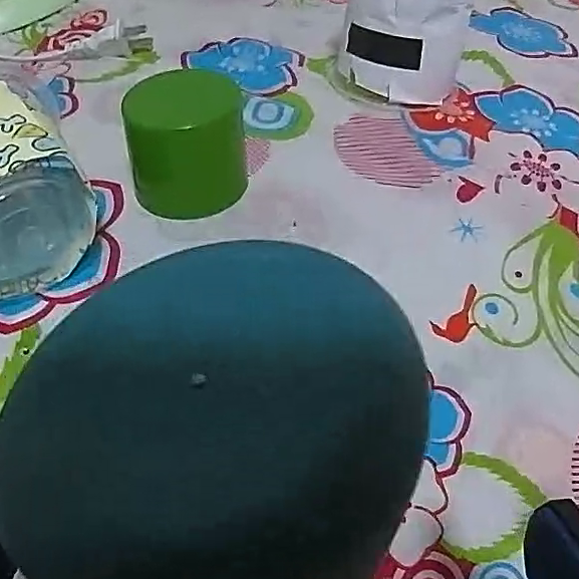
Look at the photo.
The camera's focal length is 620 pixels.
### How wide is the green cylinder near 182,118, for grasping purposes (cm)?
4.7

